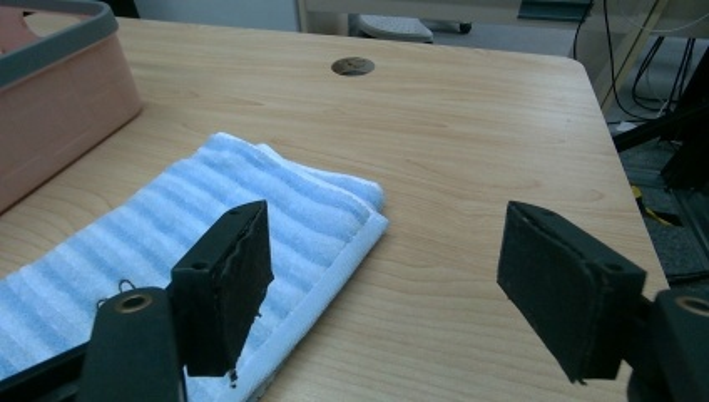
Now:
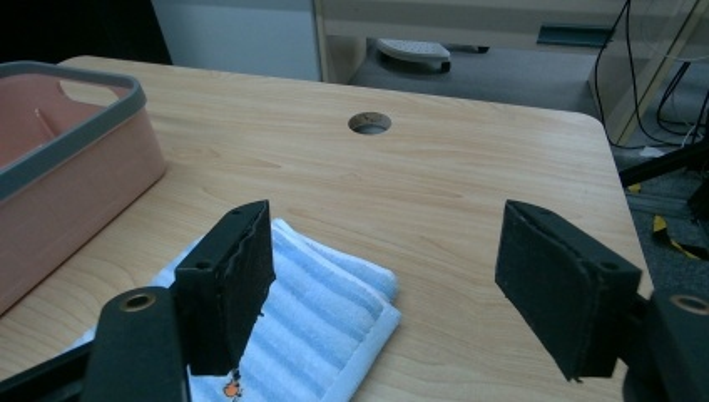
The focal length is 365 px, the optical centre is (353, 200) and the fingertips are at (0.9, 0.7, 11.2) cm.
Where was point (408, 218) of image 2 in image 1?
[394, 145]
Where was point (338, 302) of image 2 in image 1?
[324, 211]
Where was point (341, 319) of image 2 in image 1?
[327, 225]
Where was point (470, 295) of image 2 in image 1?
[457, 208]
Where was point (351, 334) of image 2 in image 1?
[338, 236]
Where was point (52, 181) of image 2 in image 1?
[16, 97]
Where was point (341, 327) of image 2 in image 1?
[327, 231]
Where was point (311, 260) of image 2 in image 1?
[296, 175]
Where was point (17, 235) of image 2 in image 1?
out of view
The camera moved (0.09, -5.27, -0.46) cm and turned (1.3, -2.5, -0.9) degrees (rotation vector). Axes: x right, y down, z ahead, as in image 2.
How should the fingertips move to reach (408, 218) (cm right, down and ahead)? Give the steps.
Match in image 1: (394, 145)
Lens distortion: small
Without the rotation = (394, 145) rotated by (-1.3, 2.5, 0.9) degrees = (411, 154)
Shift in y = 154 - 218 = -64 px
Pixels from centre = 154 - 200 = -46 px
Depth = (focal length × move down - pixels from centre × move ahead) / shift = (365 × (-5.27) - (-46) × (-0.46)) / (-64) = (-1923.55 - 21.16) / (-64) = -1944.71 / (-64) = 30.4 cm
Right of the camera = (x - centre x) × depth / focal length = (408 - 353) × 30.4 / 365 = 4.6 cm
Down from the camera = (y - centre y) × depth / focal length = (218 - 200) × 30.4 / 365 = 1.5 cm
From the fingertips = (right, down, depth) - fingertips = (4.6, 1.5, 30.4) - (0.9, 0.7, 11.2) = (3.7, 0.8, 19.2) cm
Between the fingers? no
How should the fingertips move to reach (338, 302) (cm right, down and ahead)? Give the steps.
Match in image 1: (324, 211)
Lens distortion: small
Without the rotation = (324, 211) rotated by (-1.3, 2.5, 0.9) degrees = (340, 219)
Shift in y = 219 - 302 = -83 px
Pixels from centre = 219 - 200 = 19 px
Depth = (focal length × move down - pixels from centre × move ahead) / shift = (365 × (-5.27) - 19 × (-0.46)) / (-83) = (-1923.55 - (-8.74)) / (-83) = -1914.81 / (-83) = 23.1 cm
Right of the camera = (x - centre x) × depth / focal length = (338 - 353) × 23.1 / 365 = -0.9 cm
Down from the camera = (y - centre y) × depth / focal length = (302 - 200) × 23.1 / 365 = 6.5 cm
From the fingertips = (right, down, depth) - fingertips = (-0.9, 6.5, 23.1) - (0.9, 0.7, 11.2) = (-1.8, 5.8, 11.9) cm
Between the fingers? no
